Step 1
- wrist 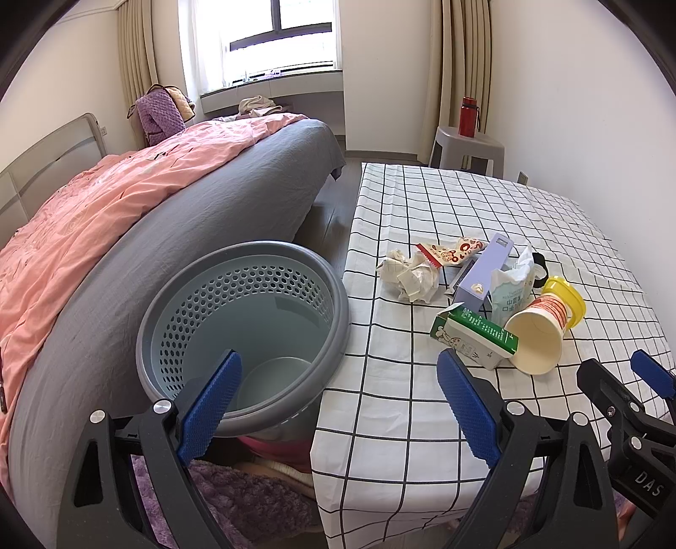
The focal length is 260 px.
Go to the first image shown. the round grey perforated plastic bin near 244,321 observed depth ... 430mm
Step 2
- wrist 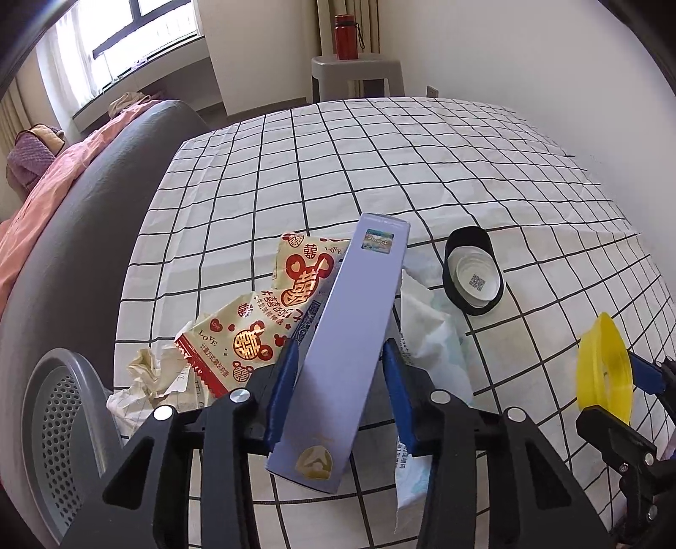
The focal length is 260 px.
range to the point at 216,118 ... 1537mm
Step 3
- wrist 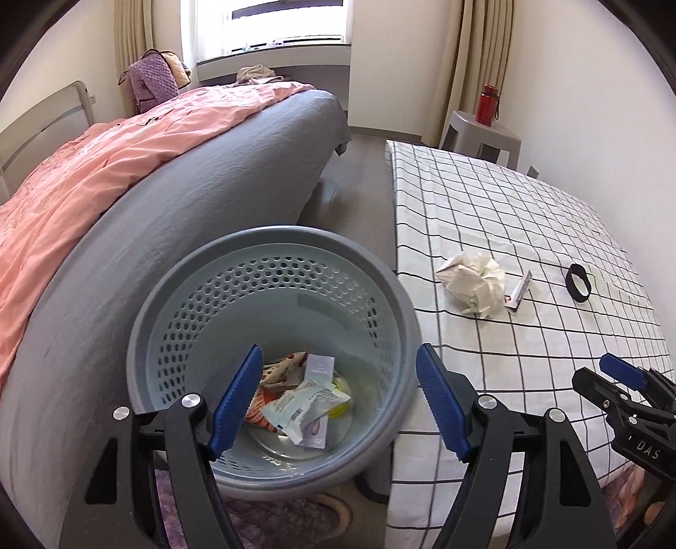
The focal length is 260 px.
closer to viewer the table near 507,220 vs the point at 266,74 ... the table near 507,220
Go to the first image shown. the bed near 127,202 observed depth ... 394mm
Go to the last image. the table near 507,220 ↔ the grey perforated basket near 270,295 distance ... 396mm
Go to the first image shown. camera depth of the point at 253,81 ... 1694mm
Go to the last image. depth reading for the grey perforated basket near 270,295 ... 343mm
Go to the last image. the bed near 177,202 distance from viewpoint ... 312mm
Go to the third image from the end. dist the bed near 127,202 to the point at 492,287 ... 656mm
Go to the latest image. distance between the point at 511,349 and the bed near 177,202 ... 461mm
